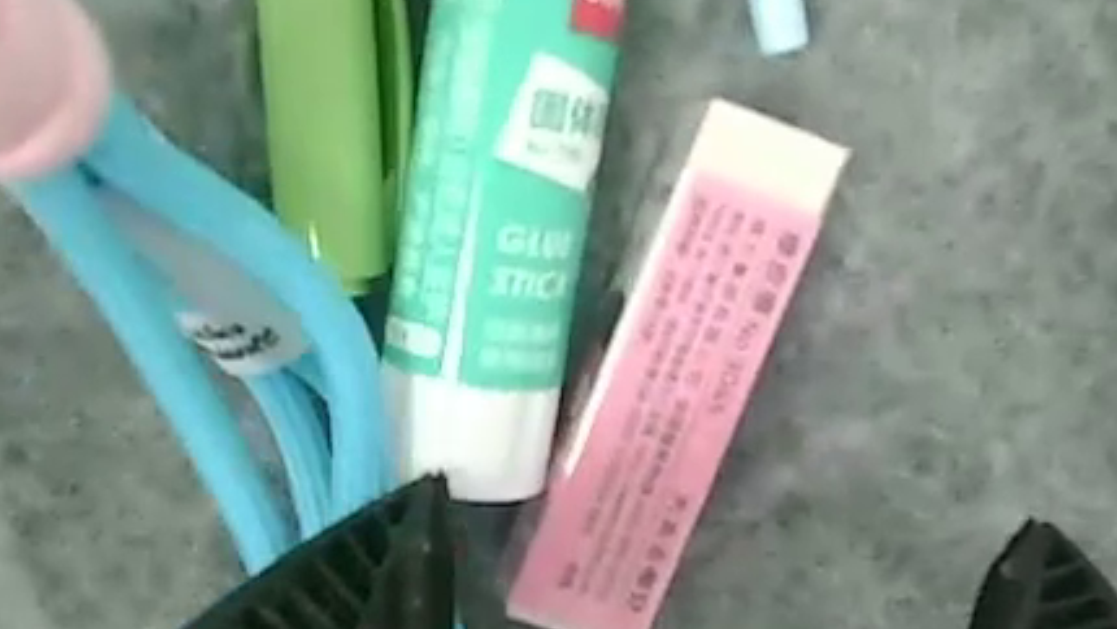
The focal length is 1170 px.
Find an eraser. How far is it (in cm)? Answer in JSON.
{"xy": [679, 372], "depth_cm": 13.2}
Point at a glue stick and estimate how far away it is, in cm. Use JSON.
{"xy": [523, 100], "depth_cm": 12.1}
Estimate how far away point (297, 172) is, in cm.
12.7
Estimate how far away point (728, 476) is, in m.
0.142
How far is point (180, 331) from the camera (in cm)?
12.0
